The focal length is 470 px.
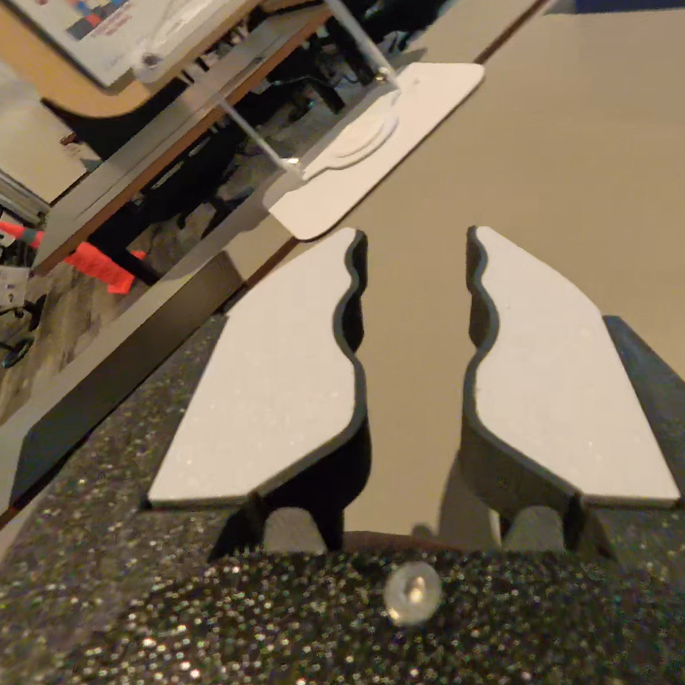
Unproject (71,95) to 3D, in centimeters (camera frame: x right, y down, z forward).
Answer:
(-20.9, -20.1, 38.8)

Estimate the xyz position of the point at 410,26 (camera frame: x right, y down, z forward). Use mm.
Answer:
(312, -1406, 1866)

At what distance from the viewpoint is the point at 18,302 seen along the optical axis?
390.0 centimetres

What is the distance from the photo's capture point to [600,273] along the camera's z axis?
20.1 centimetres

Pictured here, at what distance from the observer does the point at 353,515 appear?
22.6 centimetres

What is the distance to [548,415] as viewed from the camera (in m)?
0.07

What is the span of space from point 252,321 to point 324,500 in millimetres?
38

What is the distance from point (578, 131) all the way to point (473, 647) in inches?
11.70

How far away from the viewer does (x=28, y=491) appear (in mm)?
451

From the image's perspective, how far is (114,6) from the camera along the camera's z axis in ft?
1.20

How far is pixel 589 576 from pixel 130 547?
54 mm

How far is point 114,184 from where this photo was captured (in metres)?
1.63

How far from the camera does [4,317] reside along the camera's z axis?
15.738 ft

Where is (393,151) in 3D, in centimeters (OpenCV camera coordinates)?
(4.8, -16.9, 38.5)

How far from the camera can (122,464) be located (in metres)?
0.08

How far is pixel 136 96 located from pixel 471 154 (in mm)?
283
